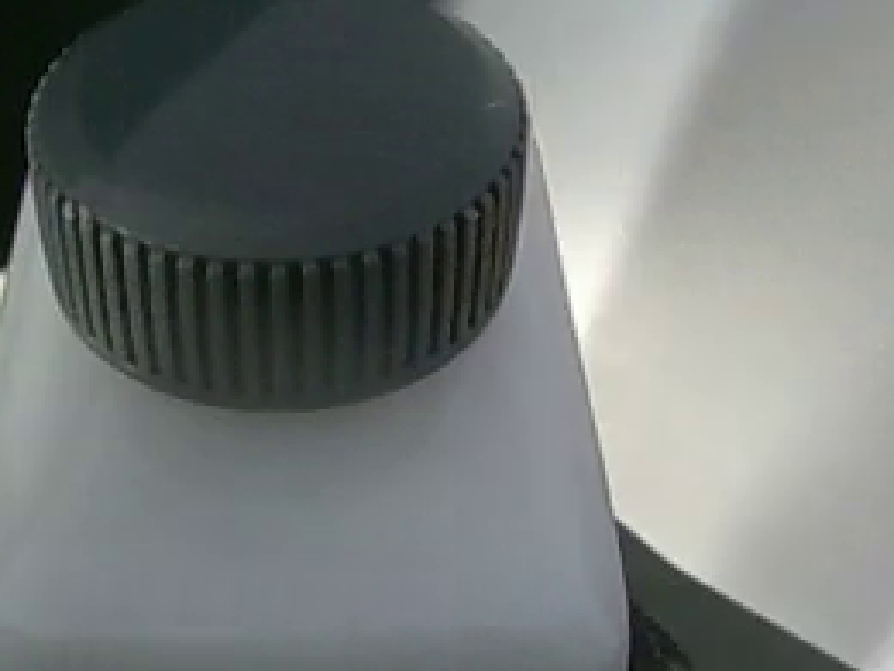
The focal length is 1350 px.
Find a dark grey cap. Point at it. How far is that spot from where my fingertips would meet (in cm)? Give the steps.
Where the fingertips would meet: at (286, 486), depth ≈ 14.9 cm
Dark grey cap: at (276, 160), depth ≈ 7.9 cm
Ahead = object depth - fingertip depth = 7.9 - 14.9 = -7.0 cm
Right of the fingertips ≈ 0.0 cm
Down from the fingertips ≈ -2.8 cm
Distance = √(ahead² + right² + down²) = √((-7.0)² + 0.0² + (-2.8)²) = 7.5 cm
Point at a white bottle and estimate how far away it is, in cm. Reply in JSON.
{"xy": [283, 621], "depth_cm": 7.7}
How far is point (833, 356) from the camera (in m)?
0.254
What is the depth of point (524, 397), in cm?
8.7
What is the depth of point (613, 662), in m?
0.082
